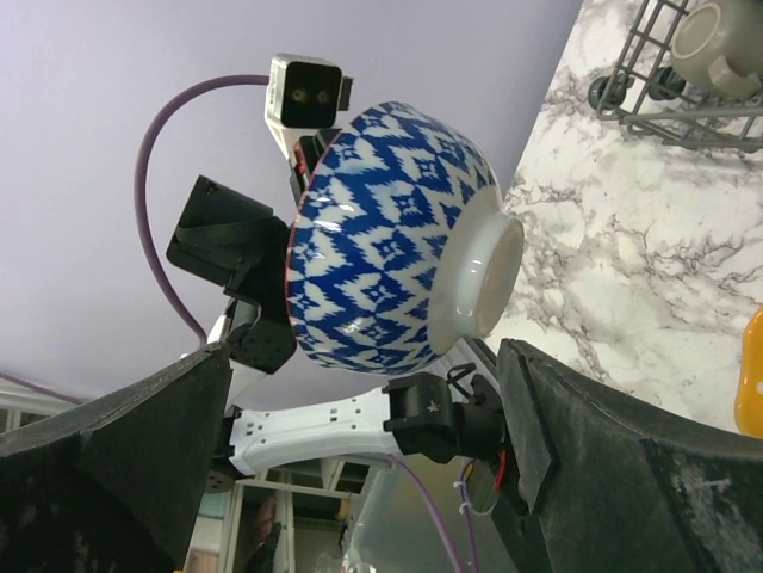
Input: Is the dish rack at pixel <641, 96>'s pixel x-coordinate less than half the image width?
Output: no
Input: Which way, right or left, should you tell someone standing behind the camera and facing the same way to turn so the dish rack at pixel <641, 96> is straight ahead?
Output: right
